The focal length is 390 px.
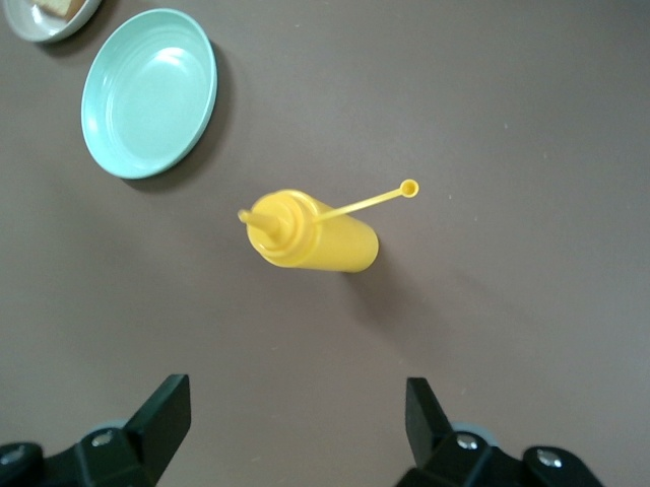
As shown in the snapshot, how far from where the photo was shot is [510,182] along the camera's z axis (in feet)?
1.047

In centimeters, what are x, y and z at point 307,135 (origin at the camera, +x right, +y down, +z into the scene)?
(-2.0, -11.0, 39.2)

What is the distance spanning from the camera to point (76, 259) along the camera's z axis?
1.634ft

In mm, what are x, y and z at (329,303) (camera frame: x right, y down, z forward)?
(2, 55, 367)

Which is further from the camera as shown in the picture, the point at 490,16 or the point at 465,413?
the point at 490,16

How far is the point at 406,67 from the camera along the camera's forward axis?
14.20 inches

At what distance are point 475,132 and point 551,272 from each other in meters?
0.130

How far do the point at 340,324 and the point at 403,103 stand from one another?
0.210m

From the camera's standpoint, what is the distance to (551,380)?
29.4cm

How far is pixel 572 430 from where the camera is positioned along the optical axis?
28.6 centimetres

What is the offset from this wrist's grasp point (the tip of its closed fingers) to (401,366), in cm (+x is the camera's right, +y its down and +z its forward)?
(7.4, 4.5, 17.3)

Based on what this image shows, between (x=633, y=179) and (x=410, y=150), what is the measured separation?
16.9cm

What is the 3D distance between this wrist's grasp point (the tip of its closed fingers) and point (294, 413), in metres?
0.230

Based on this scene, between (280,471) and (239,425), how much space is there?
0.060 metres

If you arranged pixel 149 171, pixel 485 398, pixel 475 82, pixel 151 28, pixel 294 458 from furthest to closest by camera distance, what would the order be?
pixel 151 28
pixel 149 171
pixel 294 458
pixel 475 82
pixel 485 398

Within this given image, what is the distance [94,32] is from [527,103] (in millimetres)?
547

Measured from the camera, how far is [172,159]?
42.4 centimetres

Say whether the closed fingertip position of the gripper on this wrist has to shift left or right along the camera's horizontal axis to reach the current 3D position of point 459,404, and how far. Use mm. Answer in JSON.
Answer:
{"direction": "right", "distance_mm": 117}

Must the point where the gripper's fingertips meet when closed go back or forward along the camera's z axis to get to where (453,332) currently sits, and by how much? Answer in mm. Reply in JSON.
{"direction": "forward", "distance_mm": 159}

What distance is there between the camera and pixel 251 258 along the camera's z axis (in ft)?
1.320

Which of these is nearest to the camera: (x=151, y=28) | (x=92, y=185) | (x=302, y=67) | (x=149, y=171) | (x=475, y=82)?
(x=475, y=82)

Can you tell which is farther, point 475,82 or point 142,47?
point 142,47

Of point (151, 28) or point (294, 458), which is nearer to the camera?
point (294, 458)

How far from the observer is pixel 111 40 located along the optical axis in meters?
0.472

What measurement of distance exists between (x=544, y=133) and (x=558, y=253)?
9.7 cm

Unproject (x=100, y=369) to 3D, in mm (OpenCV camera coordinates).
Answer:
(-273, 150, 468)

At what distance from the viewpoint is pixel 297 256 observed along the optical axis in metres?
0.224
